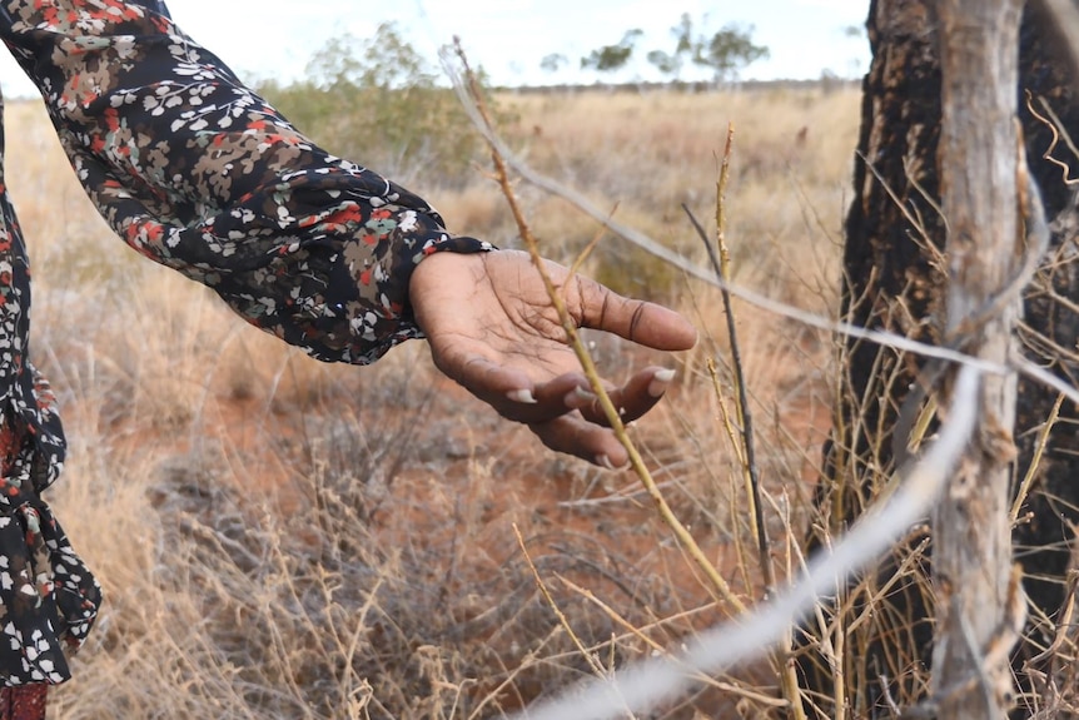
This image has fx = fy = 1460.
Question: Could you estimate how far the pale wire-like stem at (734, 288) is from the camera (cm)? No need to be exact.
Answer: 77 cm

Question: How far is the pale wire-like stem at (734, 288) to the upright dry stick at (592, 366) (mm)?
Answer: 180 mm

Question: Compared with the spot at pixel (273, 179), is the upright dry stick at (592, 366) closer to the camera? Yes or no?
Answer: yes

